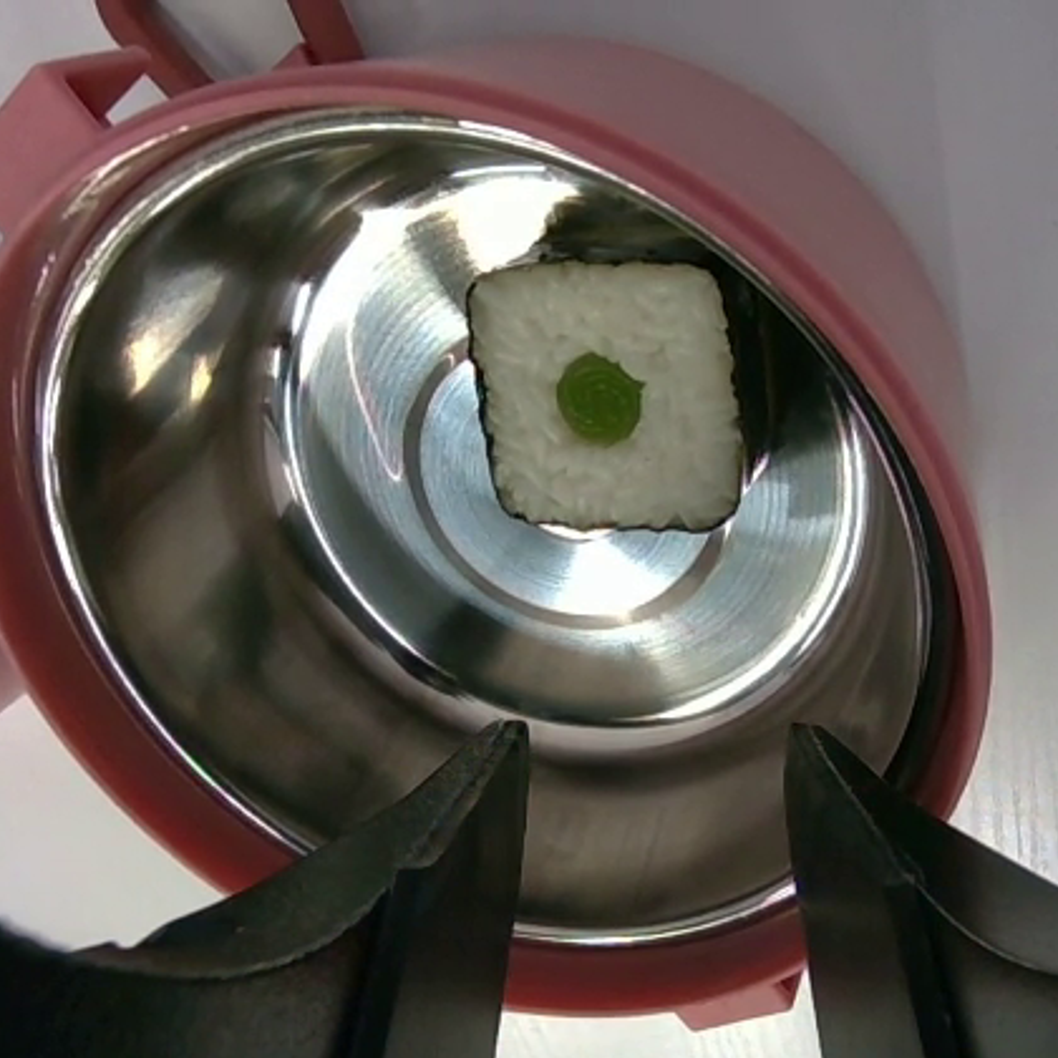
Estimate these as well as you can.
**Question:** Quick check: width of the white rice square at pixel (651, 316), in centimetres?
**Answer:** About 3.9 centimetres

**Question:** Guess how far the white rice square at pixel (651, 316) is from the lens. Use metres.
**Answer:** About 0.140 metres

